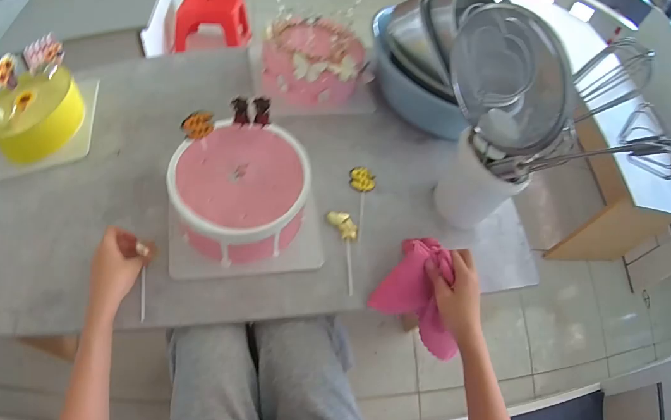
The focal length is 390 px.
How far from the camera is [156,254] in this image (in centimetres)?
48.4

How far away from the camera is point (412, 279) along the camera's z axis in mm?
508

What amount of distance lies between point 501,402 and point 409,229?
28.2 cm

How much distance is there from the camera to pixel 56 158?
1.745ft

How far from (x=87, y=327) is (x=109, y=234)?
13.0cm

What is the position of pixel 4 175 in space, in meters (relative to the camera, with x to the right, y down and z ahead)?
(-0.571, -0.090, 0.502)

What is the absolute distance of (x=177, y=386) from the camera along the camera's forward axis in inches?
17.49

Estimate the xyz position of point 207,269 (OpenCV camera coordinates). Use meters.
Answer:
(-0.168, 0.077, 0.488)

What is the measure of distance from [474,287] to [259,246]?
289mm

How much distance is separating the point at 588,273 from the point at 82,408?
61.61 inches

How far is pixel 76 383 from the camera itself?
0.300 metres

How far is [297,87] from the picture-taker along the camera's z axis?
0.616 metres

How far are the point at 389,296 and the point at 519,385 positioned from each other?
79.1 cm

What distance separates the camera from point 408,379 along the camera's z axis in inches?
36.78

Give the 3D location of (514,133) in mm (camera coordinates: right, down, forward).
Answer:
(244, -109, 481)

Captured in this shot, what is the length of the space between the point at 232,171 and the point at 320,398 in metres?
0.313

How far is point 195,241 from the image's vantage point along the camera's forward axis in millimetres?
502

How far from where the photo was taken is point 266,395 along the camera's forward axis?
0.487 meters
